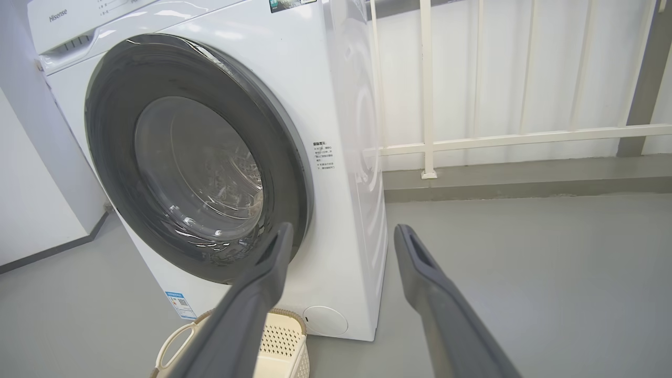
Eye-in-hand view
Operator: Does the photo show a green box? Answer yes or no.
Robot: No
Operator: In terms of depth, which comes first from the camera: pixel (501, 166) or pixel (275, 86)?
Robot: pixel (275, 86)
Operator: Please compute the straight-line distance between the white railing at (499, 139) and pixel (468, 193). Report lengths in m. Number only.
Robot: 0.259
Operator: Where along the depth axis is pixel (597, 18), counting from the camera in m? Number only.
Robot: 0.860
